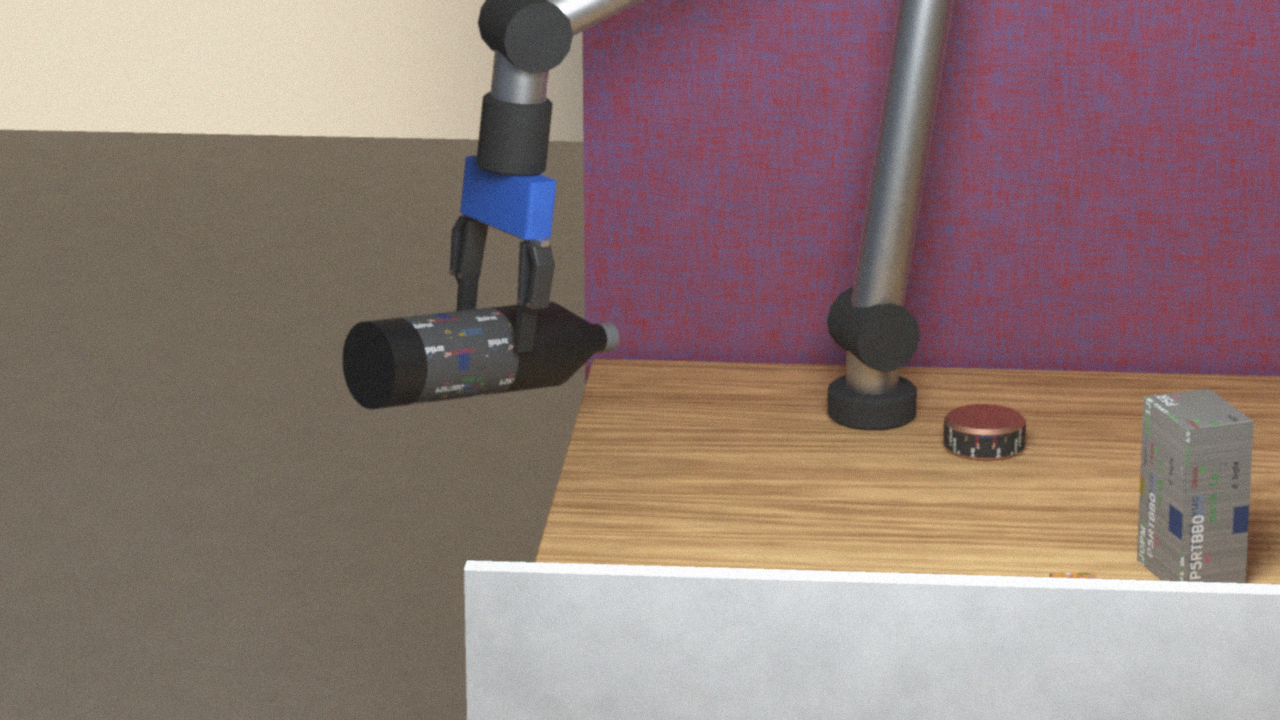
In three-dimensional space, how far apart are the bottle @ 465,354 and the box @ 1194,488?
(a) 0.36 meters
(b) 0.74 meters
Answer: b
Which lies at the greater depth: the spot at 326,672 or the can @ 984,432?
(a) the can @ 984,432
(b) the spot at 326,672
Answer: b
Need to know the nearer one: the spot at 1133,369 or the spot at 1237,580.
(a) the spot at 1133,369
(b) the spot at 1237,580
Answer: b
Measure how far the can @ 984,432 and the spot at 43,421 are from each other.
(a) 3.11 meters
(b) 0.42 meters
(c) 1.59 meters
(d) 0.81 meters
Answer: a
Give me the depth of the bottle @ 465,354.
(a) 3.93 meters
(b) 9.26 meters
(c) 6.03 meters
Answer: a
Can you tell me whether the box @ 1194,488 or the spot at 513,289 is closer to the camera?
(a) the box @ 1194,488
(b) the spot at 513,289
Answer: a
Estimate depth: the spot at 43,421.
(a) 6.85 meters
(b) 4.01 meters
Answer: a
